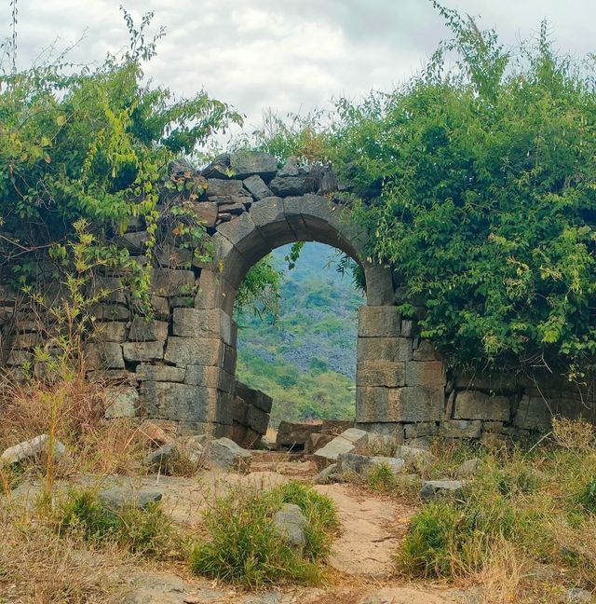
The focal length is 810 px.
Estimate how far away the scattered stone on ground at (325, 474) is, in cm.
721.1
